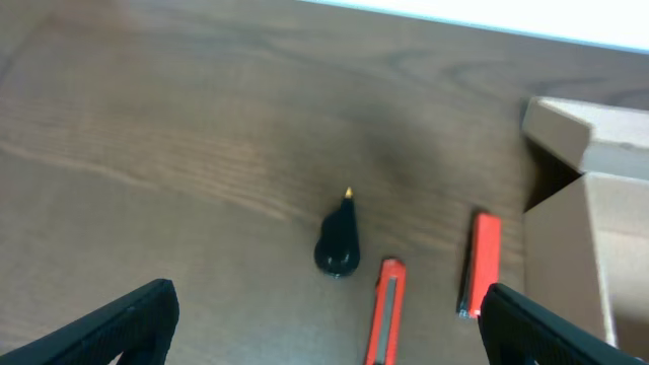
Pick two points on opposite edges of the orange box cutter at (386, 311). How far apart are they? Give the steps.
Physical size ≈ 2.4 cm
Opposite edges: (374, 310), (399, 314)
Apparent size = √((399 - 374)² + (314 - 310)²) = 25 px
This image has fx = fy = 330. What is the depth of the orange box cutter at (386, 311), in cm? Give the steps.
Depth = focal length · physical size / apparent size = 330 · 2.4 / 25 = 31.7 cm
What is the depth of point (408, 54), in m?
0.465
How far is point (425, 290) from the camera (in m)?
0.330
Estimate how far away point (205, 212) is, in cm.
37.0
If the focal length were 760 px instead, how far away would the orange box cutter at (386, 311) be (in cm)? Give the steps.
Depth = focal length · physical size / apparent size = 760 · 2.4 / 25 = 73.0 cm
